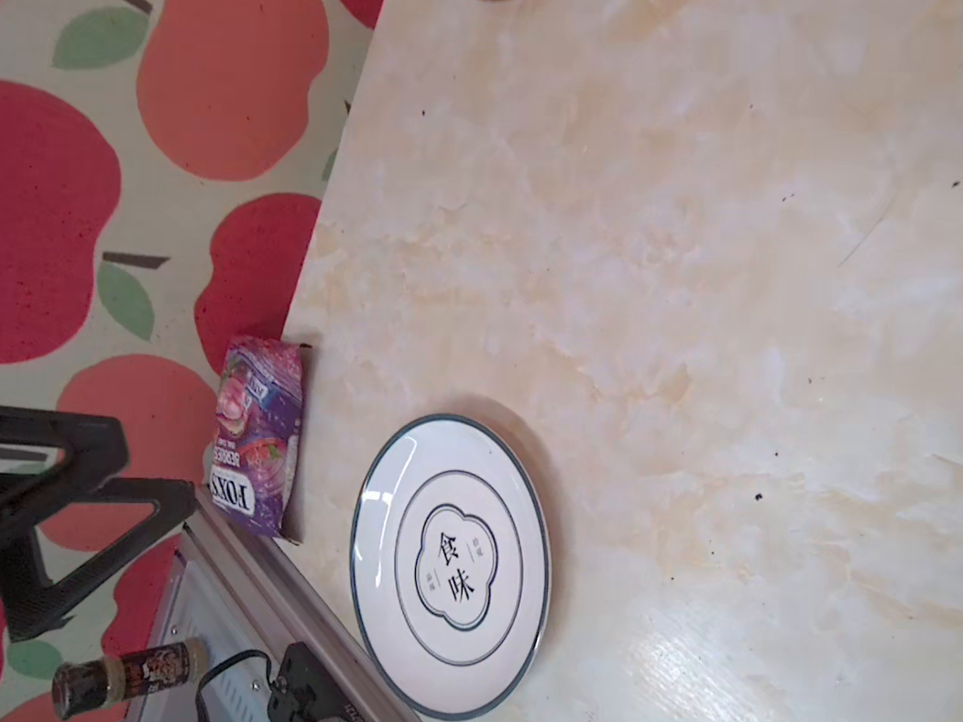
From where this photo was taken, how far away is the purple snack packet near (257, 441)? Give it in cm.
50.1 cm
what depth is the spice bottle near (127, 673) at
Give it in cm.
53.2 cm
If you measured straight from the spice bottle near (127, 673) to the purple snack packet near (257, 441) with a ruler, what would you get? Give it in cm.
23.1 cm
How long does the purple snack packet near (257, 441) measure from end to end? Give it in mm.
145 mm
